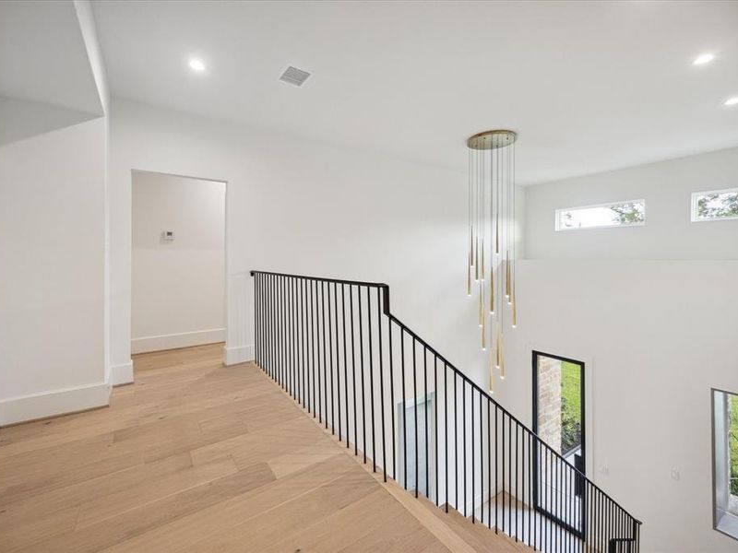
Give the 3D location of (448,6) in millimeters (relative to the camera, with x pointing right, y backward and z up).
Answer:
(494, -2090, 1686)

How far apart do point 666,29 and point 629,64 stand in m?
0.44

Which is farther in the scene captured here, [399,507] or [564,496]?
[564,496]

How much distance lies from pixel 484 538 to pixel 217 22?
4576 mm

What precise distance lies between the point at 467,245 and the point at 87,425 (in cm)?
578

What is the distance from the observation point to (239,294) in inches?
148

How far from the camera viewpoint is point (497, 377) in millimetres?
6842

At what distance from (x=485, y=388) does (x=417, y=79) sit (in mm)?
6023

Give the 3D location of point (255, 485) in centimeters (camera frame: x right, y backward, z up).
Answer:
(-61, -175, -111)

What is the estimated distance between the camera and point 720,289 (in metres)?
4.34

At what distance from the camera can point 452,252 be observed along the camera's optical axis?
604cm

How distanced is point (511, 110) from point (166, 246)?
4628mm

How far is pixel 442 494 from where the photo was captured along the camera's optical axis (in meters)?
5.98

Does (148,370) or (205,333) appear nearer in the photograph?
(148,370)

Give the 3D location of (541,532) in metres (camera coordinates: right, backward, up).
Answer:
(2.71, -5.30, -4.03)

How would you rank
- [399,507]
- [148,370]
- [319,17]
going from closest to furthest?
[399,507]
[319,17]
[148,370]

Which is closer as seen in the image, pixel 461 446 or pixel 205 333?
pixel 205 333

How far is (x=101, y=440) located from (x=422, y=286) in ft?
14.7

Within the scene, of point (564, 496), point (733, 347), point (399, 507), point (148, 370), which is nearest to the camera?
point (399, 507)

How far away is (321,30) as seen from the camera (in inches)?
90.4

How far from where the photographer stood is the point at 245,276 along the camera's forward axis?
381 centimetres

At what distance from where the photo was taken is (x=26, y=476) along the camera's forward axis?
1771 millimetres

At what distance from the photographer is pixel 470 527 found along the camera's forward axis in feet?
8.98
